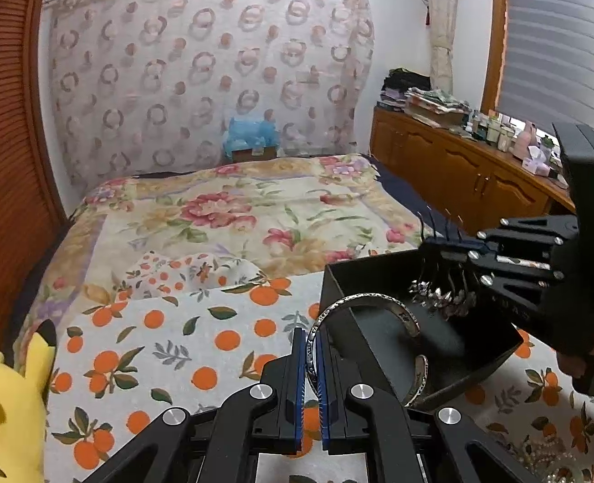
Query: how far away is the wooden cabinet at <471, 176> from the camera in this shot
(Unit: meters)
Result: 1.3 m
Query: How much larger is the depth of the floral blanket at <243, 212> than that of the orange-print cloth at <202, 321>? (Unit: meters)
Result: 0.7 m
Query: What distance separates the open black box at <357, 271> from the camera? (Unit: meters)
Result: 0.2 m
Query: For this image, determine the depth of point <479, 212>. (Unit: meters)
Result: 1.3 m
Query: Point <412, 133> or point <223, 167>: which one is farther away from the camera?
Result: Point <412, 133>
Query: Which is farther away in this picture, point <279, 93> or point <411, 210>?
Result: Point <279, 93>
